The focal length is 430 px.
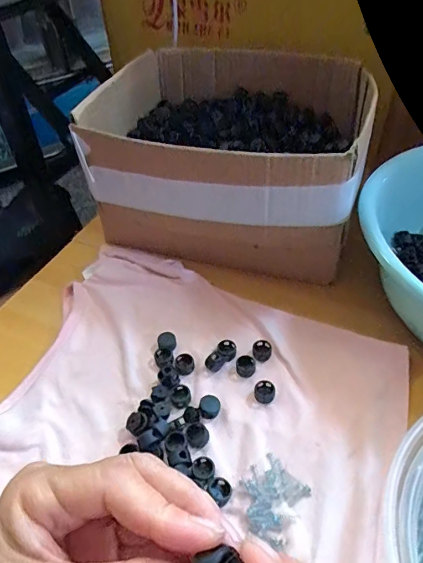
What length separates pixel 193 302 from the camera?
1.391 ft

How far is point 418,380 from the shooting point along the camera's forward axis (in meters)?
0.366

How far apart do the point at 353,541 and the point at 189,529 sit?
17.8 cm

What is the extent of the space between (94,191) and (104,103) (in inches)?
3.96

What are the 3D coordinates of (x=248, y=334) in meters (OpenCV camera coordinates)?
(0.035, 0.049, 0.395)

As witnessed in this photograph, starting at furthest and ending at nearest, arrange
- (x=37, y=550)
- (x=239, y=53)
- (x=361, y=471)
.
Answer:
(x=239, y=53), (x=361, y=471), (x=37, y=550)

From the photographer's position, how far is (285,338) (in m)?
0.389

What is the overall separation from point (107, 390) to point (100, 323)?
0.072 metres

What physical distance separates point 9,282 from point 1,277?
0.037 ft

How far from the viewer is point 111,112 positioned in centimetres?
47.2

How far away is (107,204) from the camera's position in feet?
1.455

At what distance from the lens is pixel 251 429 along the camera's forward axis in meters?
0.336

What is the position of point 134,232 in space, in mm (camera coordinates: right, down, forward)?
(-84, -55, 469)

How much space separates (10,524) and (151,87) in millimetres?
503

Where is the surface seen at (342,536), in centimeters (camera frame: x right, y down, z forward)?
(8.6, 16.7, 27.9)

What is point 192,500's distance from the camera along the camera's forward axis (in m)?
0.169

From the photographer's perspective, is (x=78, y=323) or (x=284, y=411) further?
(x=78, y=323)

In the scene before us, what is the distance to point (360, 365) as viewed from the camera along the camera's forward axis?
0.362 m

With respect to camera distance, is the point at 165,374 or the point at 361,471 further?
the point at 165,374

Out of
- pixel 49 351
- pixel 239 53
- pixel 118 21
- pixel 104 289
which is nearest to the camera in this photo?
pixel 49 351

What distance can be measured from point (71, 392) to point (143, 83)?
37.6cm

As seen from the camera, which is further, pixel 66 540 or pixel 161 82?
pixel 161 82

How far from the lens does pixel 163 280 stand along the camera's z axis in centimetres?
44.6
